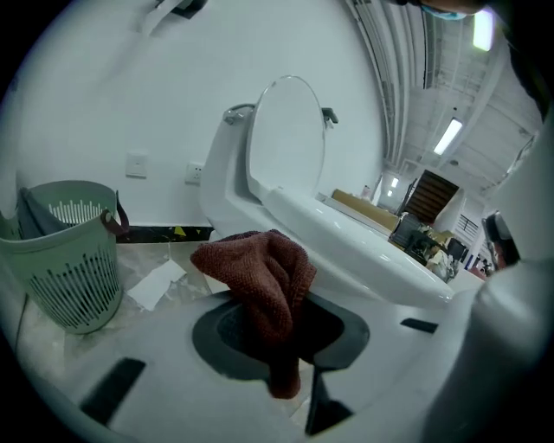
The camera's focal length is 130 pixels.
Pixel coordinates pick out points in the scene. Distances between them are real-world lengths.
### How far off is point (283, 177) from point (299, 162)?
Looks like 9.6 cm.

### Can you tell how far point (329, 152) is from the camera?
It's 115.4 cm away.

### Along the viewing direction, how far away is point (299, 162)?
40.1 cm from the camera.

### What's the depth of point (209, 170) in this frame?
Approximately 32.3 cm.

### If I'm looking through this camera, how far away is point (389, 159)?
I'd estimate 316.8 cm.

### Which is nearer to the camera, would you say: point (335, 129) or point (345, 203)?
That would be point (335, 129).

